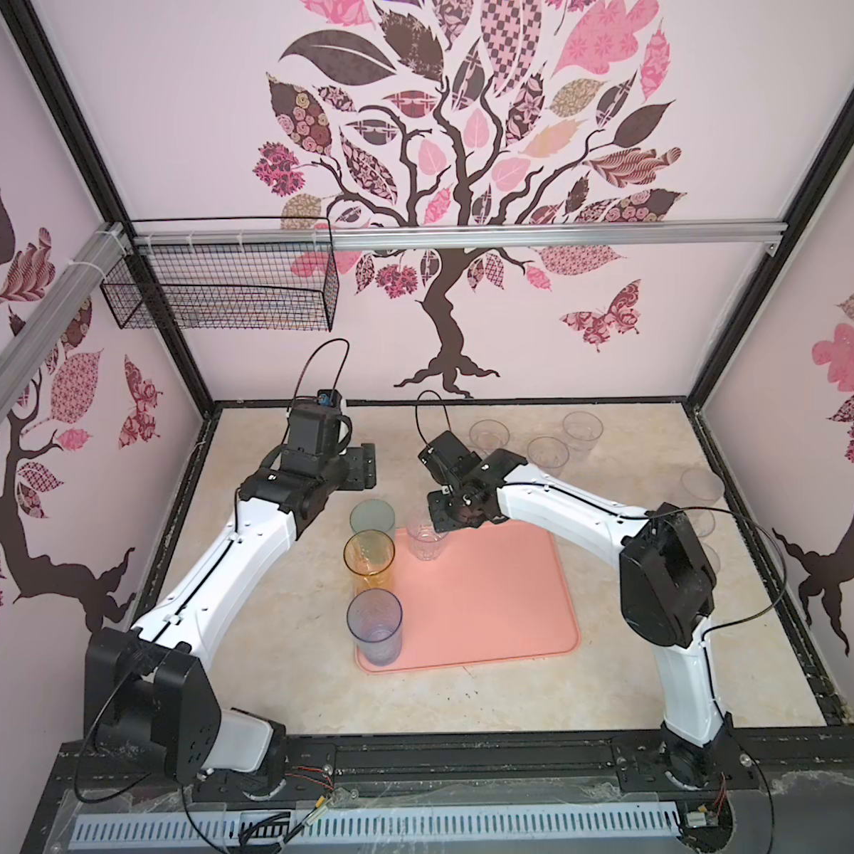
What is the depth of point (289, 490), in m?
0.575
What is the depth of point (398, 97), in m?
0.782
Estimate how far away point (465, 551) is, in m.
0.973
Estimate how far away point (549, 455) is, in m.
1.100
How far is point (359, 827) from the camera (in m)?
0.714
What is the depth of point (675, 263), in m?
1.031
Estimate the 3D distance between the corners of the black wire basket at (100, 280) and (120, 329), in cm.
8.2
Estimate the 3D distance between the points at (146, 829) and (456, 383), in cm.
97.7
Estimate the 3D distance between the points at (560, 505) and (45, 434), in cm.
74.4
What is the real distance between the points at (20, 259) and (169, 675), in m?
0.639
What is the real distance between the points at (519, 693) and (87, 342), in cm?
89.8
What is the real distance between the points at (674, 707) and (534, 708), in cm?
24.1
